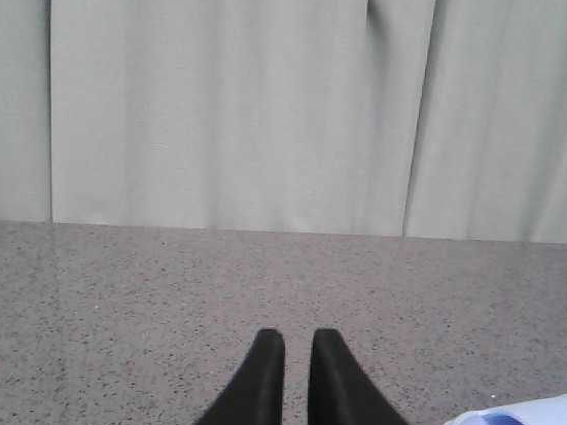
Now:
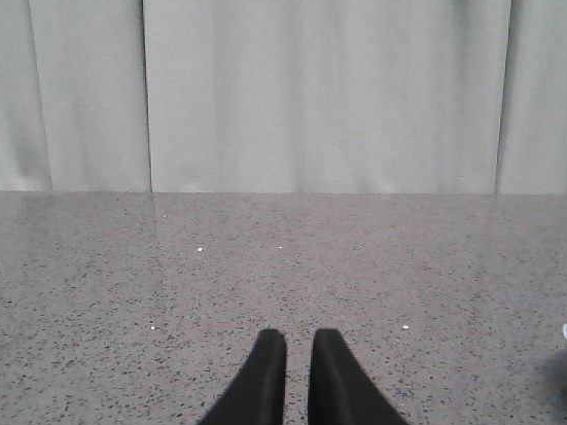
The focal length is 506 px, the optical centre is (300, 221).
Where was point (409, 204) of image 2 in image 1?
[321, 245]
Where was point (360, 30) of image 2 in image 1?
[282, 72]
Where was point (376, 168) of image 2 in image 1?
[291, 206]
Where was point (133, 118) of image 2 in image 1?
[33, 143]
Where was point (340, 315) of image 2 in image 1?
hidden
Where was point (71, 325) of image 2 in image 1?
out of view
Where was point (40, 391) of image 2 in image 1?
out of view
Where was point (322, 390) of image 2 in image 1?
on the gripper
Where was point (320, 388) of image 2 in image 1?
on the gripper
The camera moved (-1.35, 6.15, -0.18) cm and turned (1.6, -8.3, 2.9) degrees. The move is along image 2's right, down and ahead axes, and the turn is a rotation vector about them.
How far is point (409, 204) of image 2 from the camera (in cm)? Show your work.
Same point in image 1: (321, 245)
Lens distortion: small
Corrected for the turn = (321, 245) rotated by (-1.6, 8.3, -2.9) degrees = (397, 257)
Disparity in y = 257 - 204 = 53 px
Pixels from centre = 257 - 221 = 36 px
Depth = (focal length * move down - pixels from centre * move ahead) / disparity = (506 * 6.15 - 36 * (-0.18)) / 53 = (3111.9 - (-6.48)) / 53 = 3118.38 / 53 = 58.8 cm
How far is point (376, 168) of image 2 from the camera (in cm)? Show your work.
Same point in image 1: (291, 206)
Lens distortion: small
Corrected for the turn = (291, 206) rotated by (-1.6, 8.3, -2.9) degrees = (364, 219)
Disparity in y = 219 - 168 = 51 px
Pixels from centre = 219 - 221 = -2 px
Depth = (focal length * move down - pixels from centre * move ahead) / disparity = (506 * 6.15 - (-2) * (-0.18)) / 51 = (3111.9 - 0.36) / 51 = 3111.54 / 51 = 61.0 cm
